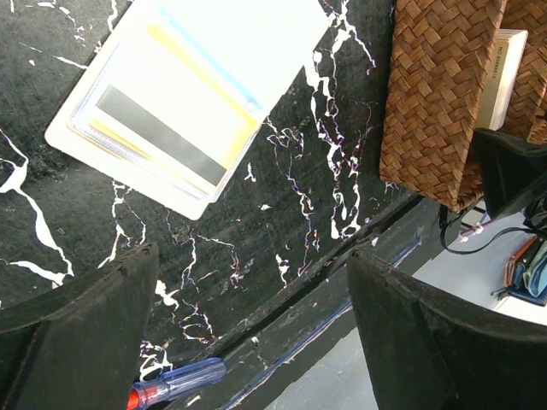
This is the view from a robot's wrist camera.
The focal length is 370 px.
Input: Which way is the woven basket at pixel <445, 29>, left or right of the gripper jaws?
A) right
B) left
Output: A
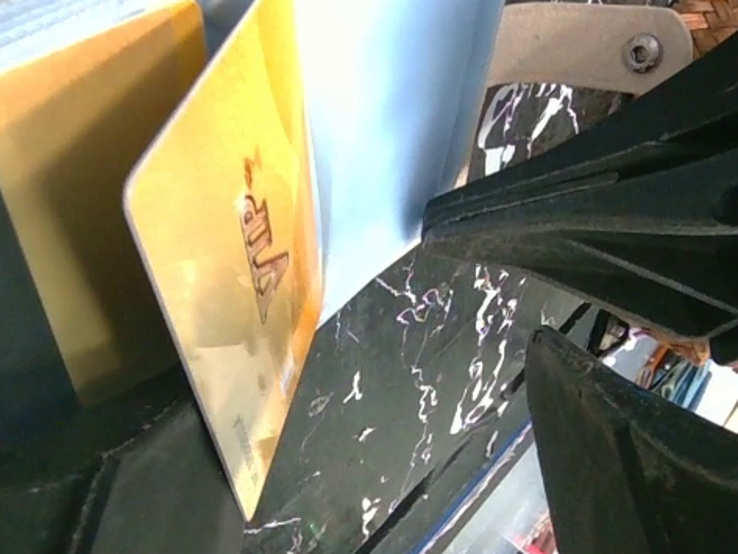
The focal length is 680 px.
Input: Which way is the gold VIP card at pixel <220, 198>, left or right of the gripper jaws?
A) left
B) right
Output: A
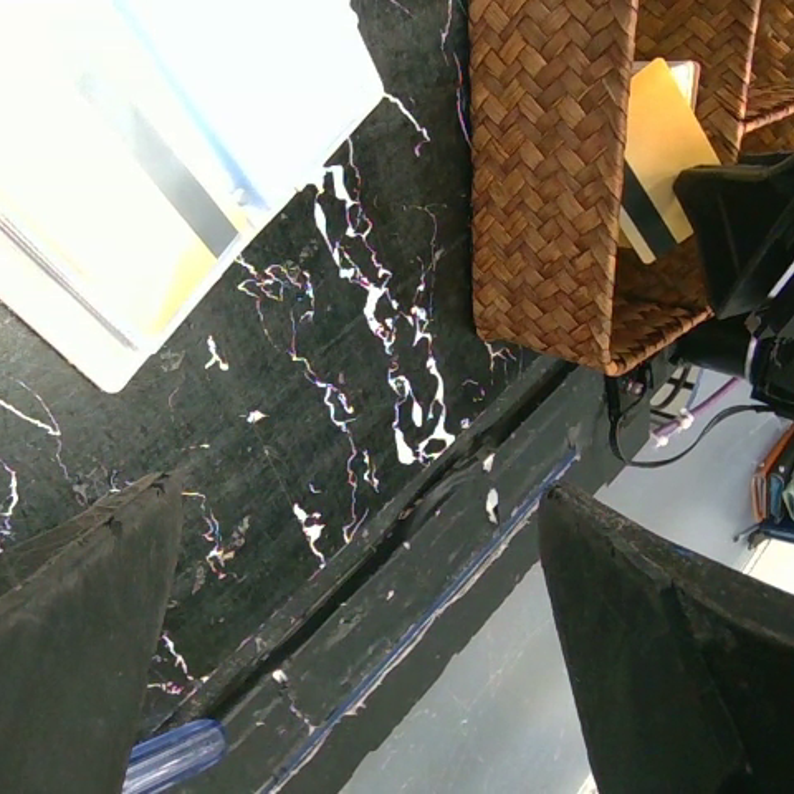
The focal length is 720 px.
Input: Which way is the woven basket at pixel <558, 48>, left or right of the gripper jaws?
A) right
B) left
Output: A
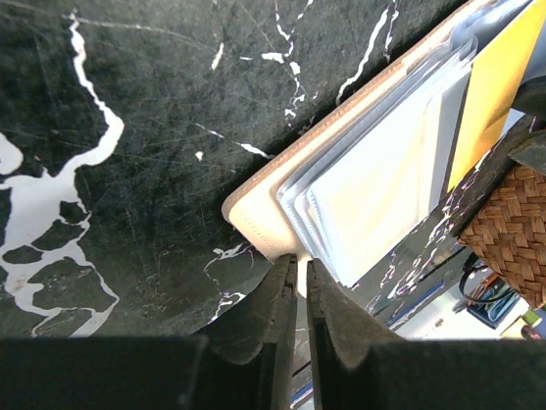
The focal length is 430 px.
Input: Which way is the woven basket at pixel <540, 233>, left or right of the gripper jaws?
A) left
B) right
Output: B
